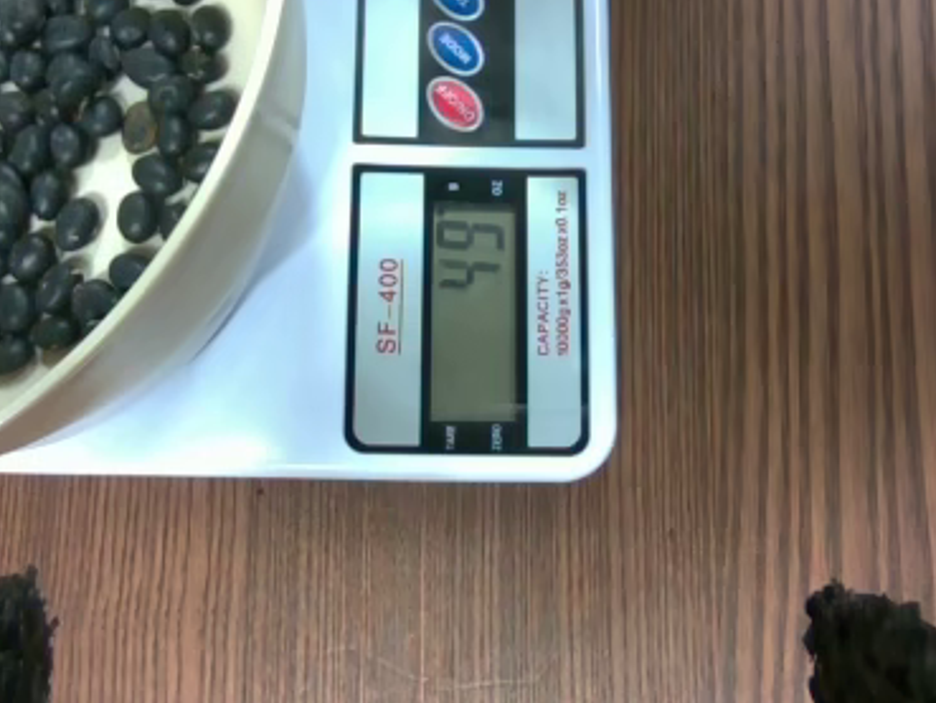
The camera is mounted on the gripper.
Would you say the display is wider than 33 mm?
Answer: No
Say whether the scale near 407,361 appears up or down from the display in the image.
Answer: Down
